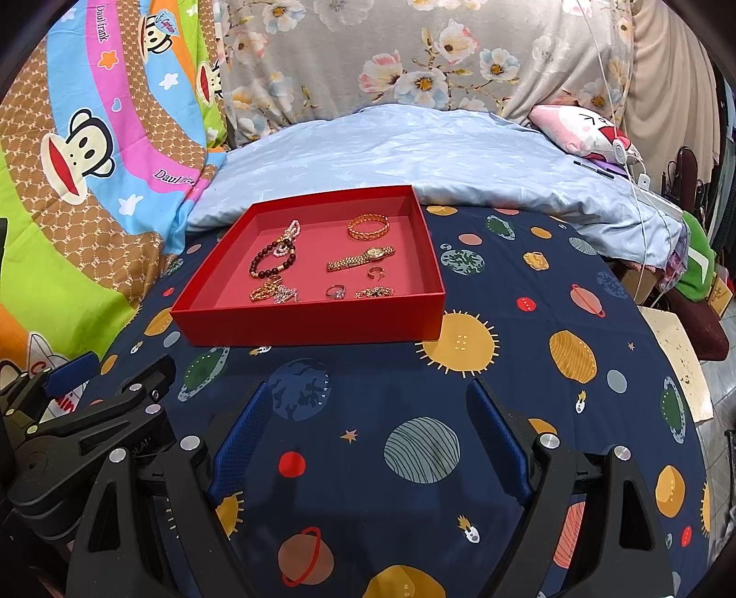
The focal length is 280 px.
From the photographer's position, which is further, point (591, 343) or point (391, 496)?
point (591, 343)

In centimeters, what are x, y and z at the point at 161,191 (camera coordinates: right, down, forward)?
(-44.1, -25.1, 44.6)

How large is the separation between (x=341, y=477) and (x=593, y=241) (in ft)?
1.824

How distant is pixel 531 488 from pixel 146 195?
66.9 centimetres

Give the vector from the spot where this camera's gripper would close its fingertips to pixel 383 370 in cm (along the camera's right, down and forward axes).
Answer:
(0.9, 1.0, 8.6)

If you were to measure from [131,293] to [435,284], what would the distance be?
0.427m

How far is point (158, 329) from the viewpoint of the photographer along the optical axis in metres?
0.276

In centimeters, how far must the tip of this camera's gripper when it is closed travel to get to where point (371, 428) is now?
6.9

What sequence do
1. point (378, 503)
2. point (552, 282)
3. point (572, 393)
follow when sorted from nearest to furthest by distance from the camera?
point (378, 503) < point (572, 393) < point (552, 282)

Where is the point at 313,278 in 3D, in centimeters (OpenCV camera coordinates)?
(-6.1, -3.5, 31.0)

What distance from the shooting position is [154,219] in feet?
1.243

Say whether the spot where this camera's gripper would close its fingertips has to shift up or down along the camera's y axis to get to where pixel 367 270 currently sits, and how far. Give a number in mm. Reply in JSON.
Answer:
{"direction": "up", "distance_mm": 79}

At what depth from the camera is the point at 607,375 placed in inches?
7.03

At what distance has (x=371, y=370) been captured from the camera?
21.6 centimetres

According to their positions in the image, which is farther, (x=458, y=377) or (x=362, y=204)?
(x=362, y=204)

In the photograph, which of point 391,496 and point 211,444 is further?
point 391,496

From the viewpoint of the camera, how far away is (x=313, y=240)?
0.373 m

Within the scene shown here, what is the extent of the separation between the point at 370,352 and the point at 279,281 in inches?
5.68

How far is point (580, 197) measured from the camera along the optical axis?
0.386m

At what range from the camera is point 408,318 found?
21.2cm

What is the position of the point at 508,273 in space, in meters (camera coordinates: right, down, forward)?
(0.153, -0.040, 0.286)

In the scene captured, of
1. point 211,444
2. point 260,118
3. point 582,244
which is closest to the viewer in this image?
point 211,444

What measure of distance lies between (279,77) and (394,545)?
4.316 ft

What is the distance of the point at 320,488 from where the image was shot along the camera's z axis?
0.503 ft

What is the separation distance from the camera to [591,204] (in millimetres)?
383

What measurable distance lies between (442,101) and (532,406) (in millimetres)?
1183

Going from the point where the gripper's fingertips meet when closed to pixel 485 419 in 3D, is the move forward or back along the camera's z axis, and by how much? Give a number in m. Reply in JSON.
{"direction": "back", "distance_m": 0.038}
